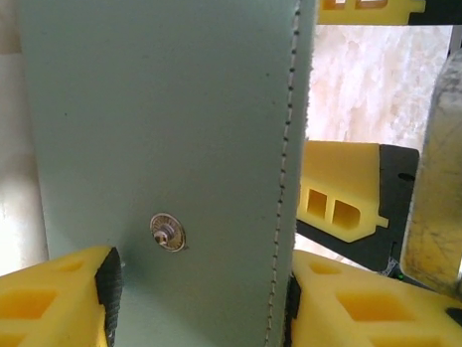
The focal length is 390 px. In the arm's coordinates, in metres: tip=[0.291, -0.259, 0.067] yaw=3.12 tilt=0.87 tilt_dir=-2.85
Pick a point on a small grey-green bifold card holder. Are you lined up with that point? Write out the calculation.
Small grey-green bifold card holder: pixel (168, 76)
Going straight down, the gripper lands at: (197, 266)
Error right in the picture ≈ -0.011 m
Error up in the picture ≈ 0.047 m
Picture right, in the arm's axes = (cos(yaw), sin(yaw)) = (cos(3.12), sin(3.12)) = (-1.000, 0.022)
Picture up, in the arm's axes = (-sin(yaw), cos(yaw)) = (-0.022, -1.000)
Move = error right × picture right + error up × picture up = -0.011 × (-1.000, 0.022) + 0.047 × (-0.022, -1.000) = (0.010, -0.047) m
Target = tip + move = (0.291, -0.259) + (0.010, -0.047) = (0.301, -0.306) m
Distance to move = √(0.010² + (-0.047)²) = 0.048 m
Lined up (within 0.02 m)? 0.048 ≥ 0.02, so no
